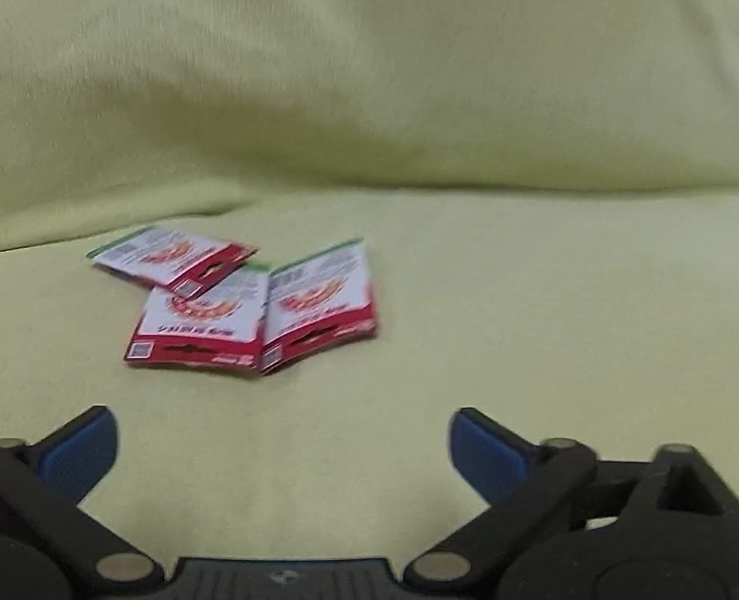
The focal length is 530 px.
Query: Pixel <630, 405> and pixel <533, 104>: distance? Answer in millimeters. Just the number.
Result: 267
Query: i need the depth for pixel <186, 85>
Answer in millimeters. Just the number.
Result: 361
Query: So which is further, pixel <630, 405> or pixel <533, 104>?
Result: pixel <533, 104>
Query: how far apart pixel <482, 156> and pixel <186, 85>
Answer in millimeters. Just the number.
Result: 226
